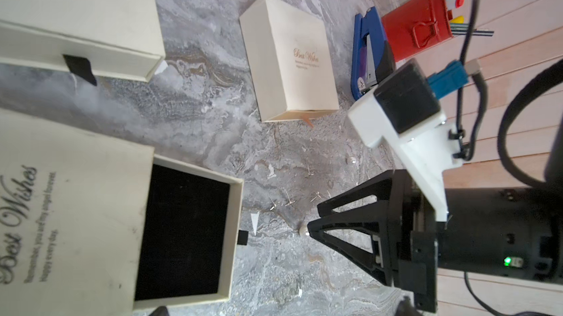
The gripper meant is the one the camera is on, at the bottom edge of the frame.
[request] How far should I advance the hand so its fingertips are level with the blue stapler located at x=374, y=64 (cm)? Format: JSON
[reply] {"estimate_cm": 31.9}
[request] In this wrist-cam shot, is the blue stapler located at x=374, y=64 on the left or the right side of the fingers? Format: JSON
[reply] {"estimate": "right"}
